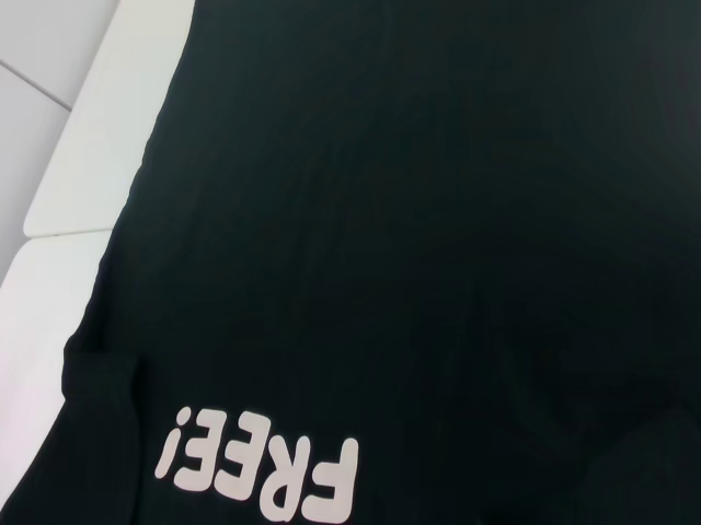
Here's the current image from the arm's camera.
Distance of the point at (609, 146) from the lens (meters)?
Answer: roughly 0.374 m
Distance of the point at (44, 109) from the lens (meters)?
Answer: roughly 0.813 m
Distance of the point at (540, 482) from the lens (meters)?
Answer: roughly 0.317 m
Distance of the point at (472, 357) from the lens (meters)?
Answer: roughly 0.366 m
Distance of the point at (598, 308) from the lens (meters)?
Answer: roughly 0.338 m
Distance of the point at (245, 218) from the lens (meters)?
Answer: roughly 0.534 m
